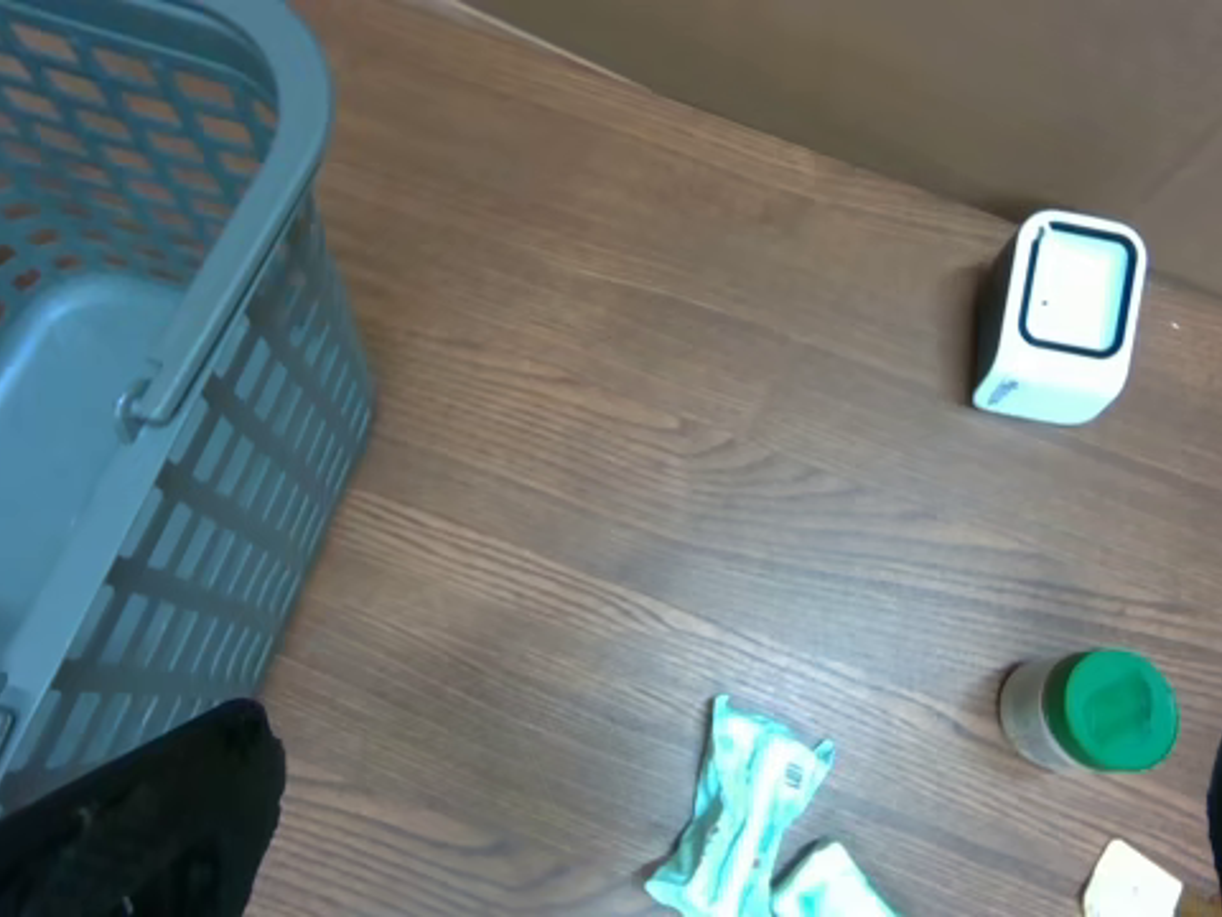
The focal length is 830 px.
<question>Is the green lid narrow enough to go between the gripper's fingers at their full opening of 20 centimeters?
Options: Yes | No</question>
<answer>Yes</answer>
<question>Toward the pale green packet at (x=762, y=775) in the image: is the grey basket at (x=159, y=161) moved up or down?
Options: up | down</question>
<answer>down</answer>
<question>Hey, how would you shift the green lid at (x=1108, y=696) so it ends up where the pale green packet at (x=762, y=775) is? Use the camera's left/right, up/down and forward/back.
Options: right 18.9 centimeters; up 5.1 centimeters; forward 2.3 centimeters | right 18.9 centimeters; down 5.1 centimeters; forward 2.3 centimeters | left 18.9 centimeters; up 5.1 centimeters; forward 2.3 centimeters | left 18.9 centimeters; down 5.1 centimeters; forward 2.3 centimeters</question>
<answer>left 18.9 centimeters; down 5.1 centimeters; forward 2.3 centimeters</answer>
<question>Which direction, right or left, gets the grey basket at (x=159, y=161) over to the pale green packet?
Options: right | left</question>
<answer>right</answer>
